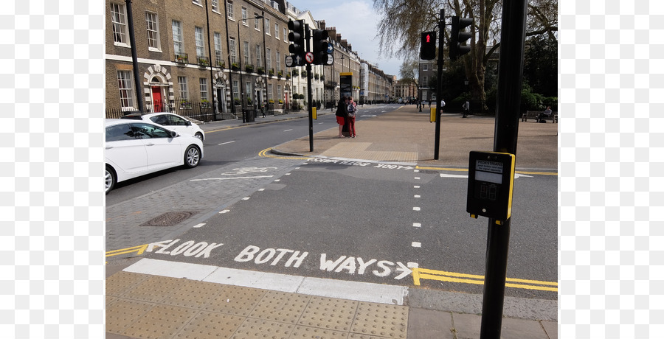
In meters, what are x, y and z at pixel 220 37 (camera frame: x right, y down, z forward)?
(-10.13, -12.08, 33.31)

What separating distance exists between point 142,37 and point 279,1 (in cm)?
2748

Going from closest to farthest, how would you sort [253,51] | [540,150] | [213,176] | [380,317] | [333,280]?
[380,317], [333,280], [213,176], [540,150], [253,51]

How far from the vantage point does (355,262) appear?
4109mm

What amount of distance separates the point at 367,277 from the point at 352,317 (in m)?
0.82

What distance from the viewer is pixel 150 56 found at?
82.7 feet

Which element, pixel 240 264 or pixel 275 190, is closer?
pixel 240 264

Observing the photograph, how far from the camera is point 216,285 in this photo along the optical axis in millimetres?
3592

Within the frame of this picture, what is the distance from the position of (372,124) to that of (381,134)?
7038mm

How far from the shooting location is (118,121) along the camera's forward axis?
833 centimetres

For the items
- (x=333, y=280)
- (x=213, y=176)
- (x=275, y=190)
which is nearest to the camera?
(x=333, y=280)

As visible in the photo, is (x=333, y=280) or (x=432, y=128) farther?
(x=432, y=128)

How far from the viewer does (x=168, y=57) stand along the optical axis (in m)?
26.6

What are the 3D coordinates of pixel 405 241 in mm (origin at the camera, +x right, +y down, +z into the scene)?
(942, 923, 4688)

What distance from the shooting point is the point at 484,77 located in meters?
39.8

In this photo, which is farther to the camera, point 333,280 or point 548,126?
point 548,126

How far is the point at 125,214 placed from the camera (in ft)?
20.2

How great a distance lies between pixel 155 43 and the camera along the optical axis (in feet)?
85.5

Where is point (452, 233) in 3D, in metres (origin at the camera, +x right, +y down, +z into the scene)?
(1.62, 0.86, 4.92)

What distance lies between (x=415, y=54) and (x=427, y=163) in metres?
30.1

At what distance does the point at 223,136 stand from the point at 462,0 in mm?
26214

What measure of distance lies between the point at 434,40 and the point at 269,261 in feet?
25.7

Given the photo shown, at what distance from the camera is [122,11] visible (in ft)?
75.0
